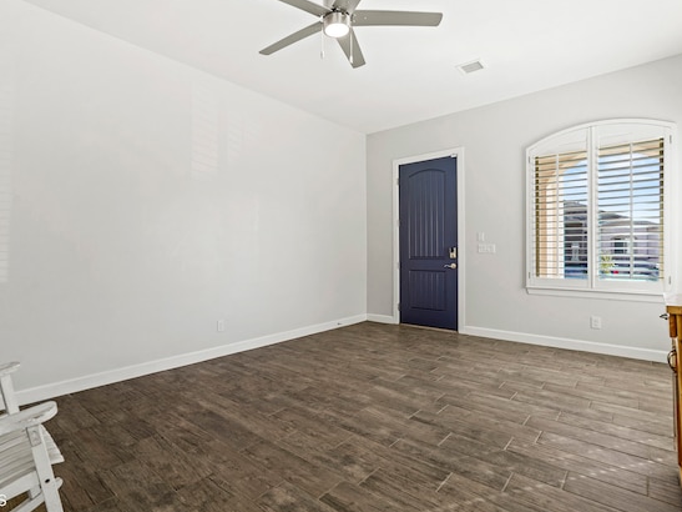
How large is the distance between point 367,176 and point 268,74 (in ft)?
8.36

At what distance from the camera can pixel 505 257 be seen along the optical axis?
190 inches

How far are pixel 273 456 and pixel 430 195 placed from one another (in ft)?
13.9

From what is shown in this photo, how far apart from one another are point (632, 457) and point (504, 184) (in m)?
3.37

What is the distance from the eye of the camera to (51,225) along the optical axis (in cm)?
282

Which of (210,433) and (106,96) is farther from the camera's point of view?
(106,96)

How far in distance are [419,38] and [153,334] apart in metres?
3.66

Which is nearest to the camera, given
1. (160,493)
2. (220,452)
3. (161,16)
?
(160,493)

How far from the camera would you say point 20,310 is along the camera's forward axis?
2671 mm

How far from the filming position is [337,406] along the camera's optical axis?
9.03 ft

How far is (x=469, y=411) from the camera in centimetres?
270

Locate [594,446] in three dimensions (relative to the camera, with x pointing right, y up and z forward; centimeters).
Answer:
(148, -112, 227)

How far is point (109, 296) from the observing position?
10.3 ft

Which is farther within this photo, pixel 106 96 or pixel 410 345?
pixel 410 345

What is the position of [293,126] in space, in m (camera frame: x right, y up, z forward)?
(-0.64, 1.71, 4.89)

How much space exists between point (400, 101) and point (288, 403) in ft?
12.7

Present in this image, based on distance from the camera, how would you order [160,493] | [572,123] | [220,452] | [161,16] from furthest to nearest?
[572,123], [161,16], [220,452], [160,493]

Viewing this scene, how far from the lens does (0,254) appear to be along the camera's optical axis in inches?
102

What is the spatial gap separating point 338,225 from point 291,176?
1.12 m

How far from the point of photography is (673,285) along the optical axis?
3.83 m

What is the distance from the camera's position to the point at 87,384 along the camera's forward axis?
3006 mm

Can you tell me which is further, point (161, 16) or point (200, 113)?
point (200, 113)

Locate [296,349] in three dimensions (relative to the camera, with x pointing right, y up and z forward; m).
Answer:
(-0.54, -1.10, 4.33)
